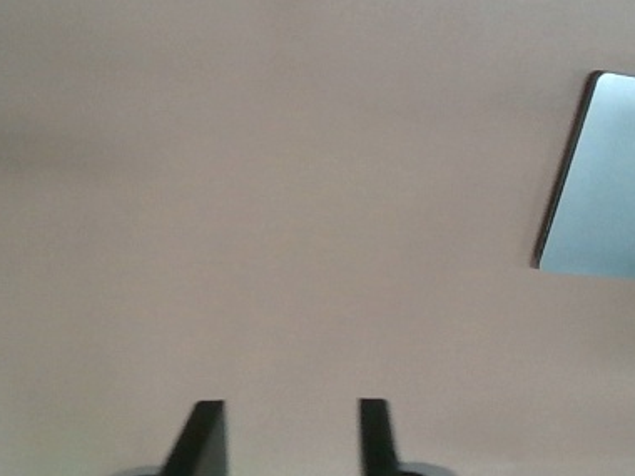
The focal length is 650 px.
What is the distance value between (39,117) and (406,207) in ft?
1.089

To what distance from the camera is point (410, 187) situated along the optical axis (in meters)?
0.607

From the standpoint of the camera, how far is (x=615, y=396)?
776 mm

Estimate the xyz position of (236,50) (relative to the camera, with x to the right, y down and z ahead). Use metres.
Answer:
(-0.066, -0.154, 0.524)

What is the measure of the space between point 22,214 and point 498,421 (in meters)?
0.558

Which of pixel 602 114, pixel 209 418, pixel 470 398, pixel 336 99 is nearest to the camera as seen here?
pixel 209 418

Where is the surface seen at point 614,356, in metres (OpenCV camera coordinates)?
(0.342, 0.136, 0.746)

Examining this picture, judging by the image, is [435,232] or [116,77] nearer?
[116,77]

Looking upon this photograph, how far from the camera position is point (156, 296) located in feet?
2.025

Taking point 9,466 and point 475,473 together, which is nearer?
point 9,466

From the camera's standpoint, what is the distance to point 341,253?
62.7cm

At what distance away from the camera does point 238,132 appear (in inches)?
21.93

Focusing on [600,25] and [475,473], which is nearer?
[600,25]

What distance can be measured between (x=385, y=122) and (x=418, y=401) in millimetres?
328

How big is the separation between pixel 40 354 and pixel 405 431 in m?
0.396

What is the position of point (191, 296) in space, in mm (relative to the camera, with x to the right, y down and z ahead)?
(-119, 55, 623)

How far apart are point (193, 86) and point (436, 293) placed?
1.048 feet

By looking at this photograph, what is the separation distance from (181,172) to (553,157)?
35.2 centimetres

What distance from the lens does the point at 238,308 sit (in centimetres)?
63.7

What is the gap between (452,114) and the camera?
0.580m

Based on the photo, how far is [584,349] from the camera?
73.5cm

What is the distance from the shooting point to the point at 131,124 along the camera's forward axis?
21.22 inches

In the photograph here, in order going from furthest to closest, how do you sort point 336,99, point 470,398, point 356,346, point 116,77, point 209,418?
point 470,398, point 356,346, point 336,99, point 116,77, point 209,418
